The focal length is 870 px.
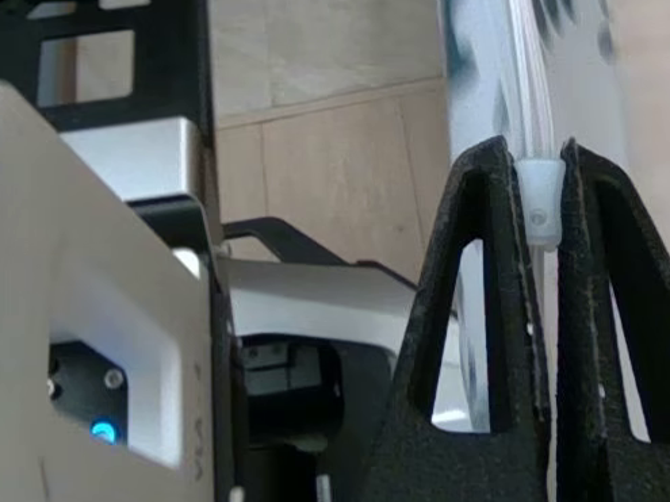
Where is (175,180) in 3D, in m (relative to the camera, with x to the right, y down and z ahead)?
(-0.092, -0.042, 0.530)

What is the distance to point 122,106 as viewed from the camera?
0.562 m

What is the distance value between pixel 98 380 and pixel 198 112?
0.557ft

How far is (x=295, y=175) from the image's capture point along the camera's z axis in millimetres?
1269

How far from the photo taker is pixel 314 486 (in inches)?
33.19

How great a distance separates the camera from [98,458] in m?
0.338

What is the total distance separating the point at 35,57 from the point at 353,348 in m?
0.411

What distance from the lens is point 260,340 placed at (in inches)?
36.10

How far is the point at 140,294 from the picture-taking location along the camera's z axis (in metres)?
0.407

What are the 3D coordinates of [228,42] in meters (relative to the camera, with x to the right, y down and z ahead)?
(-0.165, -0.331, 1.404)

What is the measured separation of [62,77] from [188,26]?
0.295 feet

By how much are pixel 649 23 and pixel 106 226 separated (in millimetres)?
236

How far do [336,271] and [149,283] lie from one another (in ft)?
1.610

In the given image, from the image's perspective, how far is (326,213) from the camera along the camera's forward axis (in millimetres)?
1232

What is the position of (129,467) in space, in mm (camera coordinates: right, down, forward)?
(-80, 86, 368)

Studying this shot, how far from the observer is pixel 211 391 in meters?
0.497

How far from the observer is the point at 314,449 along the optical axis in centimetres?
91.1

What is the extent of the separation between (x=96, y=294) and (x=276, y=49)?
41.19 inches
